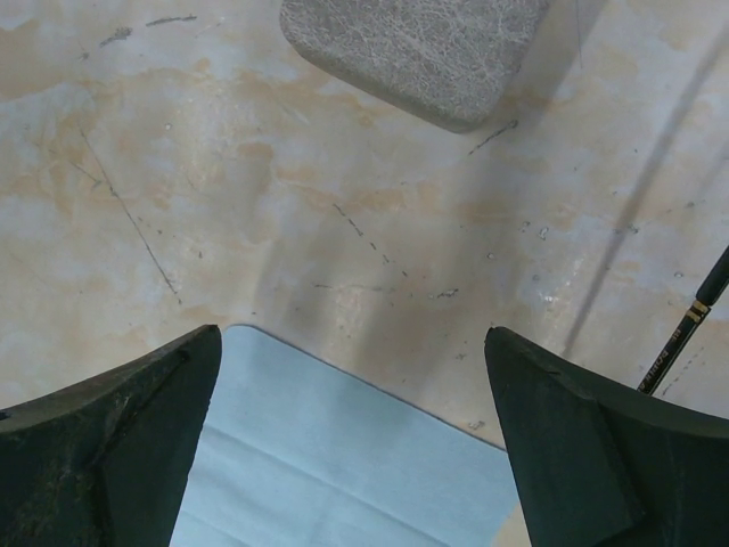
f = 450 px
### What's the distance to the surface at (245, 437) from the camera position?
190 millimetres

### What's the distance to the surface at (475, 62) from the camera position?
114 millimetres

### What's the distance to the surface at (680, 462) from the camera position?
61 millimetres

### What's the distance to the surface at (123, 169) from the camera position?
174 millimetres

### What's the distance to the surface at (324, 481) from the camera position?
188 millimetres

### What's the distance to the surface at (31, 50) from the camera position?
170 millimetres

